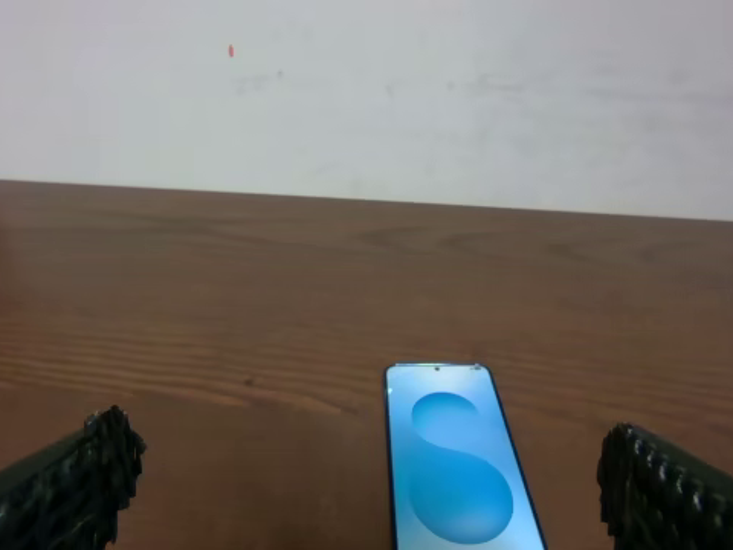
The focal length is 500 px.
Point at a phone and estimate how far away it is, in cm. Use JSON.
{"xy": [461, 497], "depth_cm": 26.2}
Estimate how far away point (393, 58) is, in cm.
53.8
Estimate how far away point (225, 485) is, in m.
0.274
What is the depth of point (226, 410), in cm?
32.0
